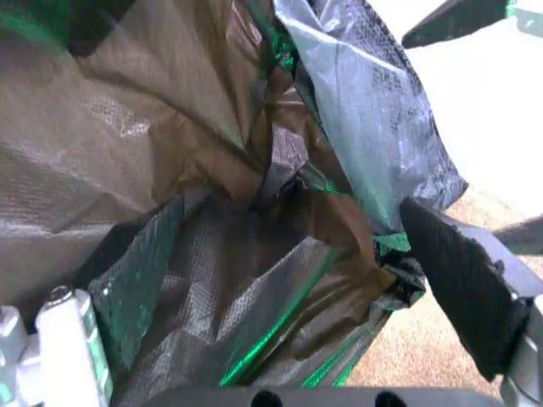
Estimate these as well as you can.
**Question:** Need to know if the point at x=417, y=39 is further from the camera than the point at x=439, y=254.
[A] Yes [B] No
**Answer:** [A]

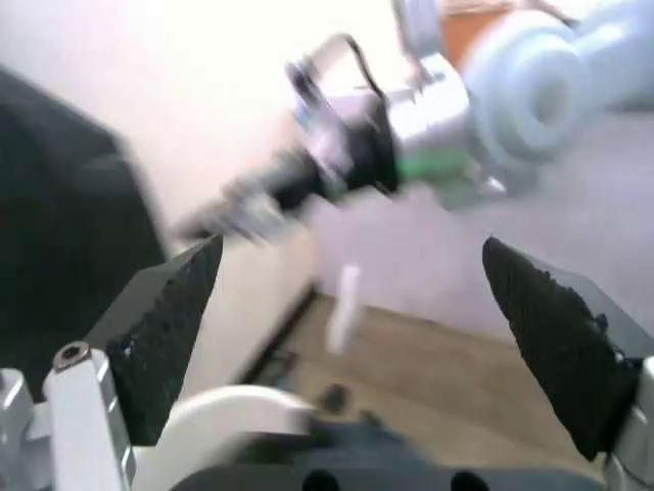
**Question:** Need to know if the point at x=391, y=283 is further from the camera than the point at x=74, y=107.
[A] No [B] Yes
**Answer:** [B]

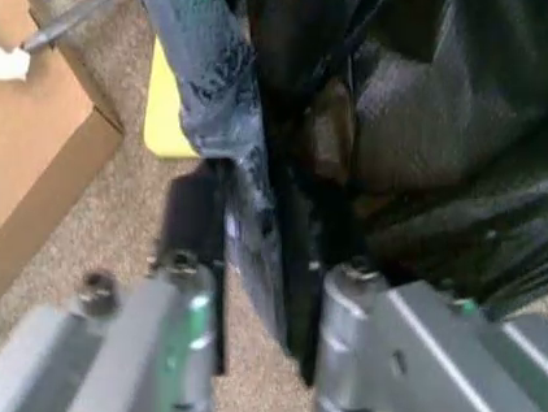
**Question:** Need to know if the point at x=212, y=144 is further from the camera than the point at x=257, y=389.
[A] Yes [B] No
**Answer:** [B]

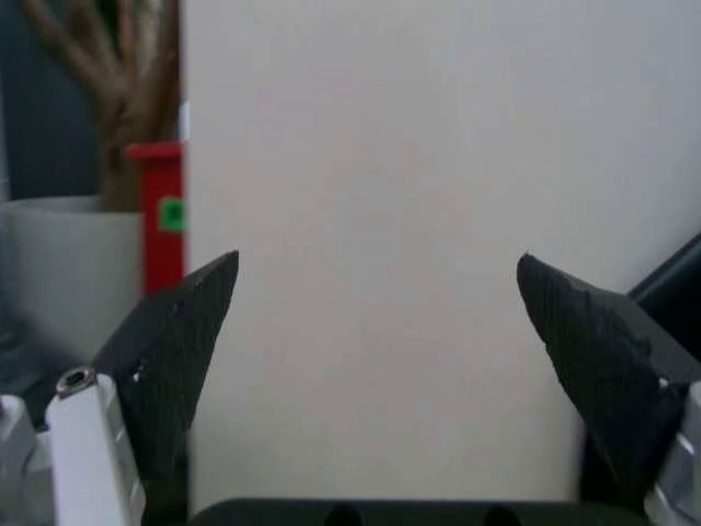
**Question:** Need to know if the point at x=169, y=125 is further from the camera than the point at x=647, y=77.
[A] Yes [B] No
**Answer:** [A]

